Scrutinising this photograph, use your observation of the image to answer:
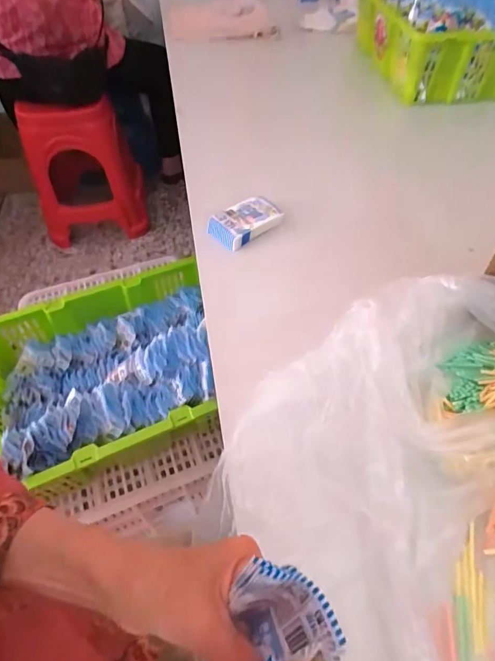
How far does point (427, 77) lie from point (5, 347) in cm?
104.5

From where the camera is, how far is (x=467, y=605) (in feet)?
1.25

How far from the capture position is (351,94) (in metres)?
1.06

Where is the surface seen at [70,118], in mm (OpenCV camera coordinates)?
(-498, -599, 1164)

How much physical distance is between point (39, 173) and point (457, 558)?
1477 mm

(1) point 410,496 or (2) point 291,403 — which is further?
(2) point 291,403

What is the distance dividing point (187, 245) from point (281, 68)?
0.67m

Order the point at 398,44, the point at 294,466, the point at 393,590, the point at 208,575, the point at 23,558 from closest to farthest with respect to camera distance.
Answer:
the point at 208,575 → the point at 23,558 → the point at 393,590 → the point at 294,466 → the point at 398,44

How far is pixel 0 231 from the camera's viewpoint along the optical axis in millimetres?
1529

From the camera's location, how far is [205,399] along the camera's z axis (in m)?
0.71

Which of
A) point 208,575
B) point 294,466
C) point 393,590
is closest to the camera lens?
point 208,575

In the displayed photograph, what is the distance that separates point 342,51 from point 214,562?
1215mm

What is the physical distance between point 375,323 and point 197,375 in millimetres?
372

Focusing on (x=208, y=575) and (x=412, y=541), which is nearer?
(x=208, y=575)

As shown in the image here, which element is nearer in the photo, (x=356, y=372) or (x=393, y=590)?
(x=393, y=590)

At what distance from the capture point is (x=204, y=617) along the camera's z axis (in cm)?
25.7

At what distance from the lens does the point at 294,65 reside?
109.3cm

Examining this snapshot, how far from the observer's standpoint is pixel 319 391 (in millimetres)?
461

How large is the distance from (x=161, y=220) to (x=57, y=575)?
4.781 ft

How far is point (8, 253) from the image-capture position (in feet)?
4.80

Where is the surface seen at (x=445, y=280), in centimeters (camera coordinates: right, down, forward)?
(21.7, -5.6, 44.7)

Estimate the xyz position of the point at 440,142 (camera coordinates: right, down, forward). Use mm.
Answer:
(507, -495, 1050)

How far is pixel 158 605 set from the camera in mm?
259
